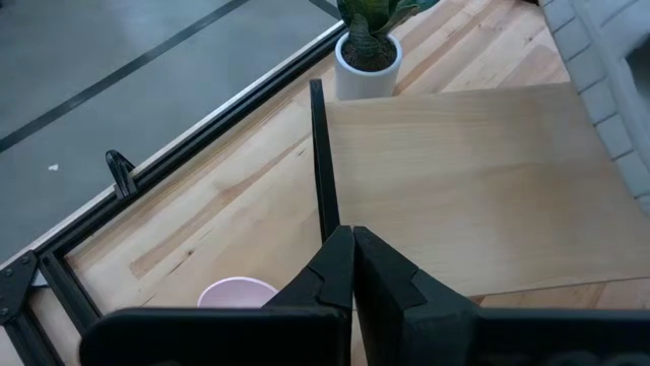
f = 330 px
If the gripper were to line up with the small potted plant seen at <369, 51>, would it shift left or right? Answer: right
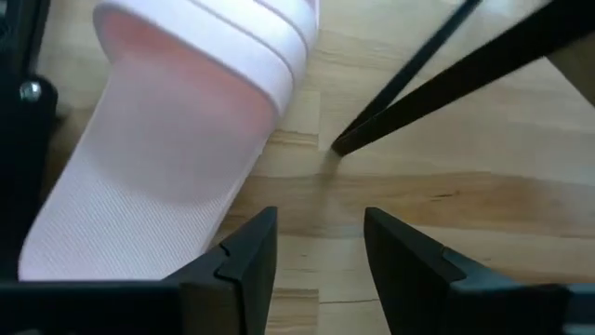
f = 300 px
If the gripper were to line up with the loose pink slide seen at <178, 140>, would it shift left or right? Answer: left
